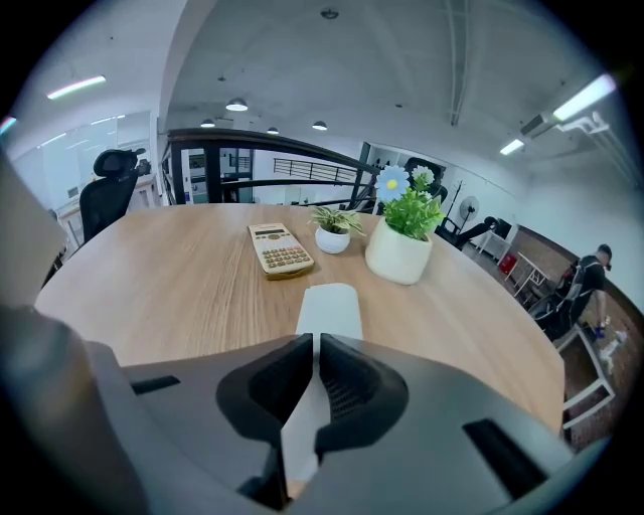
<question>How far from the camera would you say the bigger plant pot is?</question>
<answer>The depth is 207 millimetres.</answer>
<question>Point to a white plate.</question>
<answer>No white plate in view, so I can't say.</answer>
<question>Who's closer to the camera, the surface at column 192, row 270 or the surface at column 229, row 346?</question>
<answer>The surface at column 229, row 346, it seems.</answer>
<question>Locate a calculator and estimate the distance from the camera (mm).</question>
<answer>column 280, row 247, 228 millimetres</answer>
